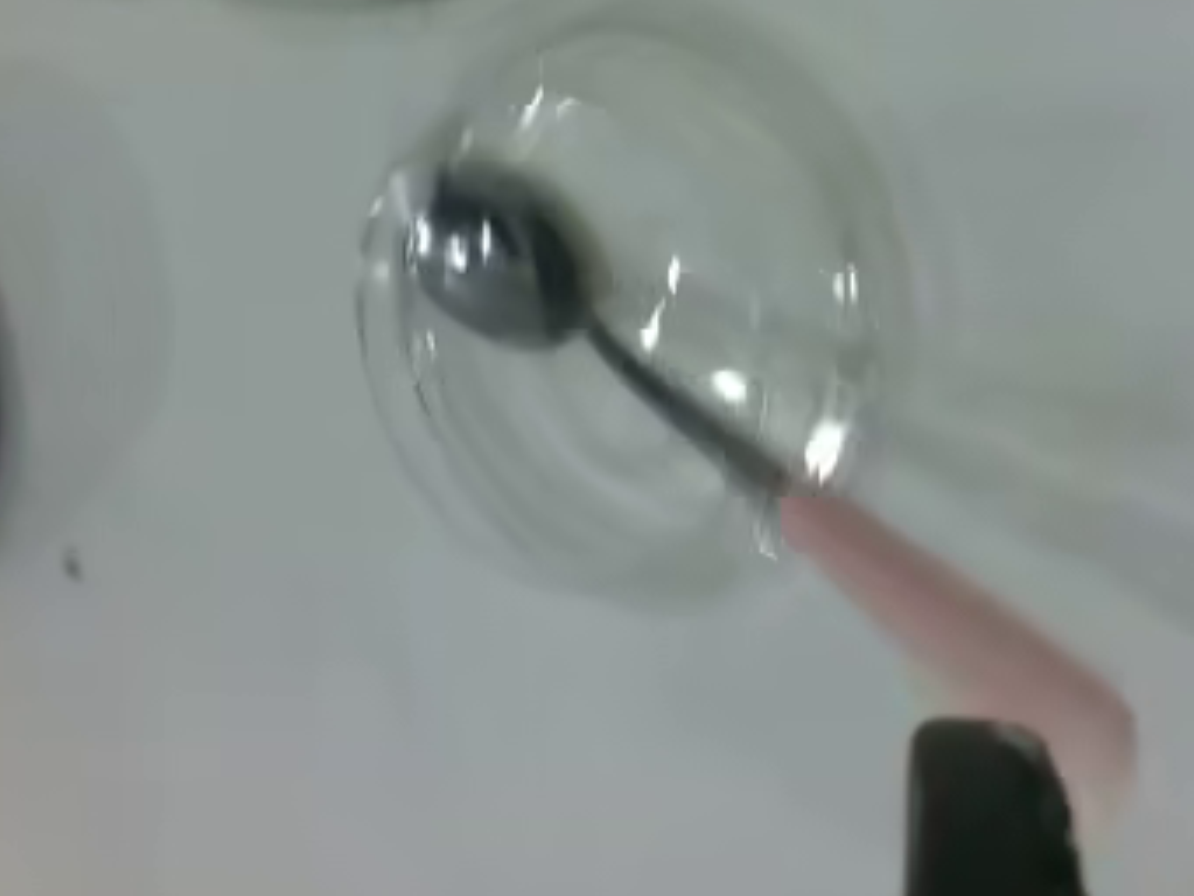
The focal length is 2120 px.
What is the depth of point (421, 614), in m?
0.357
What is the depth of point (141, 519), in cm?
39.5
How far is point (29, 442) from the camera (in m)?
0.409
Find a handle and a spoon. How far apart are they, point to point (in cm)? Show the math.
Handle: pixel (999, 666), depth ~ 29.4 cm
Spoon: pixel (502, 257), depth ~ 33.0 cm
Gap in the image plane ~ 9.1 cm
Depth gap = 33.0 - 29.4 = 3.6 cm
Straight-line distance = sqrt(gap in the image plane**2 + depth gap**2) = sqrt(9.1**2 + 3.6**2) = 9.8 cm
